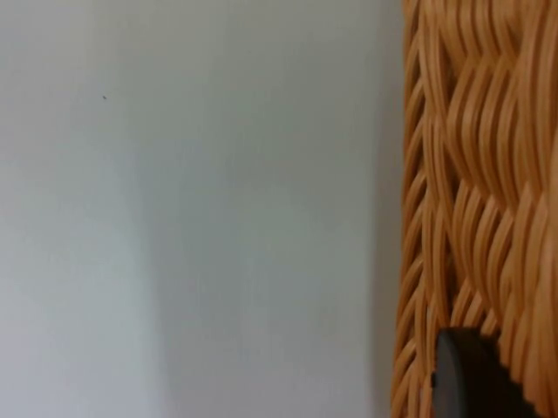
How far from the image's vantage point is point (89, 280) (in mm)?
211

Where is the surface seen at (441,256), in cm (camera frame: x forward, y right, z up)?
(16.1, 4.8, -1.1)

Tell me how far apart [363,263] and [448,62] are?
0.12m

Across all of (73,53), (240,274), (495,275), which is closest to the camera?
(495,275)

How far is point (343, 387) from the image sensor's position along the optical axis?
25.9 cm

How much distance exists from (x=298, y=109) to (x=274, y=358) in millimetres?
112

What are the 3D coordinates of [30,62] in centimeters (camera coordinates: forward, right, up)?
(18.9, -8.8, 5.5)

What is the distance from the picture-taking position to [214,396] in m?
0.24

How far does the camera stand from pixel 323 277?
0.24 m

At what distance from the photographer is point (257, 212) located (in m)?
0.23

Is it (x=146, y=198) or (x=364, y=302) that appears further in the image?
(x=364, y=302)

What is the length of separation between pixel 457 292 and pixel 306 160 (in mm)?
95

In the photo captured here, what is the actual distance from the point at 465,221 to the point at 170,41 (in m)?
0.13

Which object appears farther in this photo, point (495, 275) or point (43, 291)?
point (43, 291)

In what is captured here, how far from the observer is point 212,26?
8.11 inches

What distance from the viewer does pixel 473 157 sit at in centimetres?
13.6

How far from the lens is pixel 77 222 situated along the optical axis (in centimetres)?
20.5

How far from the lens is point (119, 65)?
0.20 metres

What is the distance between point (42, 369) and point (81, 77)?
0.11 m

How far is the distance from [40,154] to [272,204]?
0.09m

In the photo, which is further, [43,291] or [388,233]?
[388,233]

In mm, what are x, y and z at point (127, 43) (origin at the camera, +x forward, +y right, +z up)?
(198, -57, 64)

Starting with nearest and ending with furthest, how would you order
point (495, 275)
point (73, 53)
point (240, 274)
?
point (495, 275), point (73, 53), point (240, 274)
